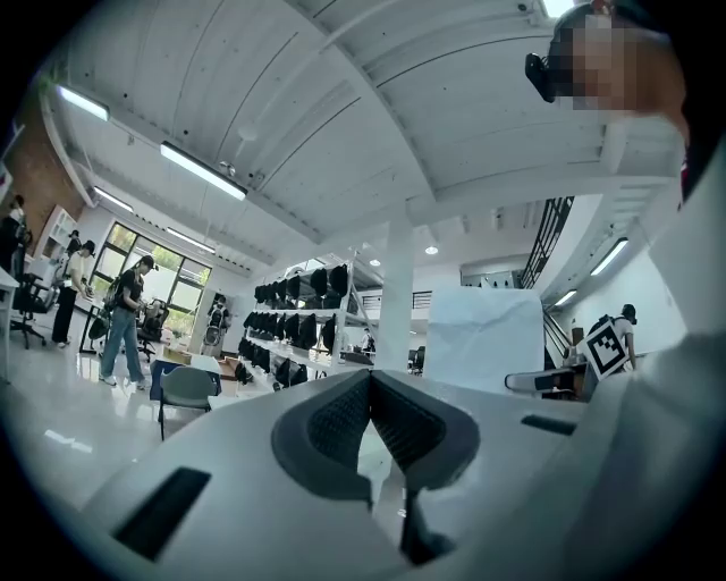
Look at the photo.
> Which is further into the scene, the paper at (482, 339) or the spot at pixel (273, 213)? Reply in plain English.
Between the paper at (482, 339) and the spot at pixel (273, 213), the one lying at greater depth is the spot at pixel (273, 213).
